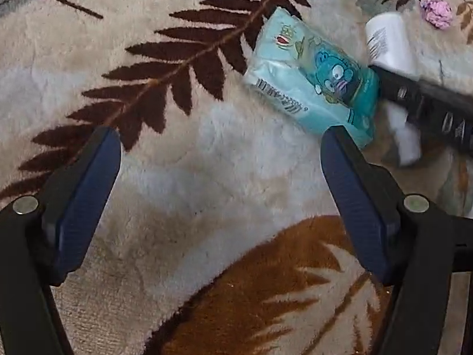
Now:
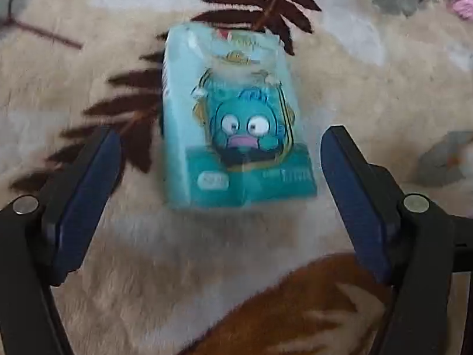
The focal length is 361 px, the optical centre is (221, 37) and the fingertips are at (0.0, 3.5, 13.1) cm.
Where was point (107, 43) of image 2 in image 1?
[125, 17]
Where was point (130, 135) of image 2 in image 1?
[145, 100]
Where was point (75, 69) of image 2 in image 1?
[96, 37]
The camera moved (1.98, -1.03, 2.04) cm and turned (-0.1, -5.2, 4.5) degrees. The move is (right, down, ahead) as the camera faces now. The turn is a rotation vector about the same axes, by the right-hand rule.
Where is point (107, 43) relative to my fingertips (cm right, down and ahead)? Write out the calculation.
Same point in image 1: (125, 17)
Lens distortion: small
With the camera's turn undone = (125, 17) rotated by (0.1, 5.2, -4.5) degrees = (158, 23)
Disparity in x = 158 - 107 = 51 px
Pixels from centre = 158 - 221 = -63 px
Depth = (focal length * move right - pixels from centre * move ahead) / disparity = (361 * 1.98 - (-63) * 2.04) / 51 = (714.78 - (-128.52)) / 51 = 843.3 / 51 = 16.5 cm
Right of the camera ≈ -5.4 cm
Down from the camera ≈ 0.3 cm
Offset = (right, down, depth) - fingertips = (-5.4, 0.3, 16.5) - (0.0, 3.5, 13.1) = (-5.4, -3.2, 3.4) cm
Between the fingers? no
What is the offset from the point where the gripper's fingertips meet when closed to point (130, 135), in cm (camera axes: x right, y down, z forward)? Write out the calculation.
Same point in image 1: (145, 100)
Lens distortion: small
With the camera's turn undone = (145, 100) rotated by (0.1, 5.2, -4.5) degrees = (184, 103)
Disparity in x = 184 - 130 = 54 px
Pixels from centre = 184 - 221 = -37 px
Depth = (focal length * move right - pixels from centre * move ahead) / disparity = (361 * 1.98 - (-37) * 2.04) / 54 = (714.78 - (-75.48)) / 54 = 790.26 / 54 = 14.6 cm
Right of the camera ≈ -3.9 cm
Down from the camera ≈ 4.2 cm
Offset = (right, down, depth) - fingertips = (-3.9, 4.2, 14.6) - (0.0, 3.5, 13.1) = (-3.9, 0.7, 1.5) cm
Between the fingers? maybe
